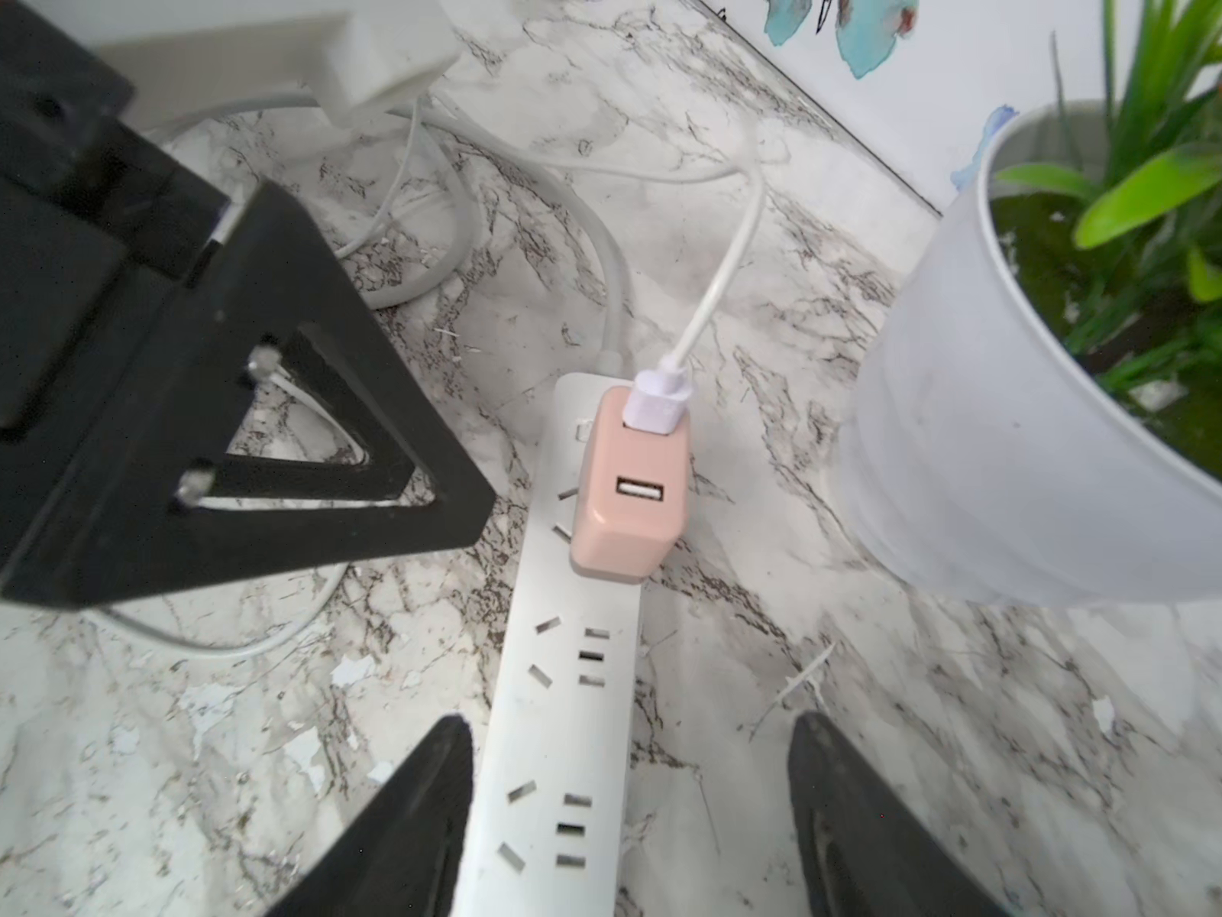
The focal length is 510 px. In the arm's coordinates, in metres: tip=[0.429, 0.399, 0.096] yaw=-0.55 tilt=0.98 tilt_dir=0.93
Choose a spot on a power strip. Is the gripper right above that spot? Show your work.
Power strip: at (555, 761)
Where the gripper would land: (594, 752)
Gap right in the picture ≈ -0.011 m
Gap up in the picture ≈ -0.002 m
Picture right, in the arm's axes = (cos(yaw), sin(yaw)) = (cos(-0.55), sin(-0.55)) = (0.853, -0.523)
Picture up, in the arm's axes = (-sin(yaw), cos(yaw)) = (0.523, 0.853)
Move = gap right × picture right + gap up × picture up = -0.011 × (0.853, -0.523) + (-0.002) × (0.523, 0.853) = (-0.010, 0.004) m
Target = tip + move = (0.429, 0.399) + (-0.010, 0.004) = (0.419, 0.403) m
Length of the move = √((-0.010)² + 0.004²) = 0.011 m
Lined up (within 0.02 m)? 0.011 < 0.02, so yes
